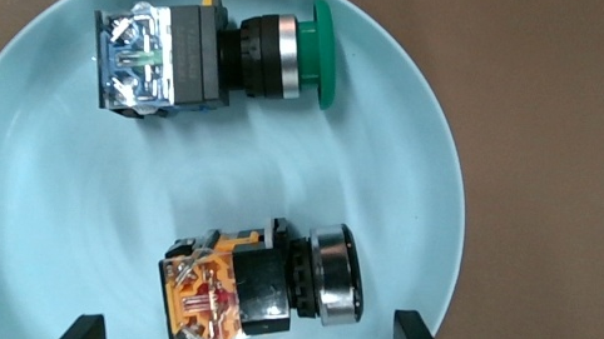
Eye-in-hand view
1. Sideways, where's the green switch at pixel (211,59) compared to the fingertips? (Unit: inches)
0.5in left
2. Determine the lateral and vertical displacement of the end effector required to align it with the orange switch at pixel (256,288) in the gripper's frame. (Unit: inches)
0.1in right, then 0.5in up
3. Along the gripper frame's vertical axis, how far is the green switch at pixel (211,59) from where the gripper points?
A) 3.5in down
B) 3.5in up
B)
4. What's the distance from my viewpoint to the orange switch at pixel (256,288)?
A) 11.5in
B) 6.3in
B)
